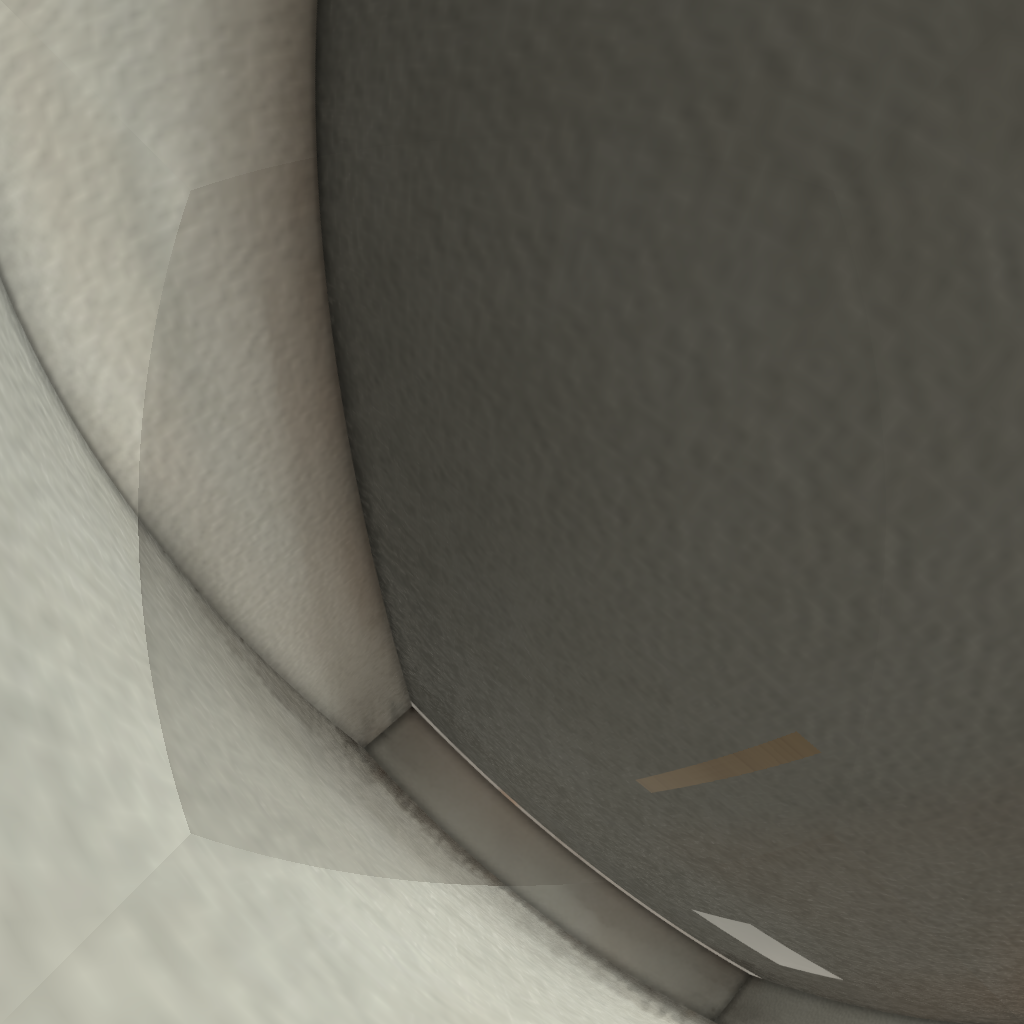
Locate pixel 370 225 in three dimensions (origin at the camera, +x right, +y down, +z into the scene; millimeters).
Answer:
(-92, -187, 263)

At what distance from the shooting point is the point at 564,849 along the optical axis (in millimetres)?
1299

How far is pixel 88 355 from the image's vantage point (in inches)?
8.51

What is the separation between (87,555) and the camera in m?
0.146

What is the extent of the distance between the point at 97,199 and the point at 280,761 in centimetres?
36.4

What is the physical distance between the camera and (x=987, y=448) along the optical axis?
10.1 centimetres

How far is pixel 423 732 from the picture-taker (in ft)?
4.884

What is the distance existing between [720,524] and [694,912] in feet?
3.703

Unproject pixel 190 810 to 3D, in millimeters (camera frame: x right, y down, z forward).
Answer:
(-91, 84, 94)

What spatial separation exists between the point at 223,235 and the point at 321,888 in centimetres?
37.3

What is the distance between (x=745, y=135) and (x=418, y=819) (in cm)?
109.5

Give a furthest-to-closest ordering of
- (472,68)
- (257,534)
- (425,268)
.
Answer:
(257,534), (425,268), (472,68)

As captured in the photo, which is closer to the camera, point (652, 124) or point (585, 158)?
point (652, 124)

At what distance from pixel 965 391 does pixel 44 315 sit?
44.8cm

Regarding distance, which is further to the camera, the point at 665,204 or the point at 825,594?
the point at 825,594

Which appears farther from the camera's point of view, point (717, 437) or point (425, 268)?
point (425, 268)

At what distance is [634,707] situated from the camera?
0.379 meters

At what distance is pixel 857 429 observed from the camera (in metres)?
0.139

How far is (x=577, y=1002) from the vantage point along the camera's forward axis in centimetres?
23.2

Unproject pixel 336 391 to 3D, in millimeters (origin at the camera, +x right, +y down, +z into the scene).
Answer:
(-173, -118, 436)

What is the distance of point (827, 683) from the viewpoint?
0.208 metres

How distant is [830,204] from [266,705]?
1.597 ft

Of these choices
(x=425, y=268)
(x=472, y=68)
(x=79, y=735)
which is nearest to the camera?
(x=79, y=735)
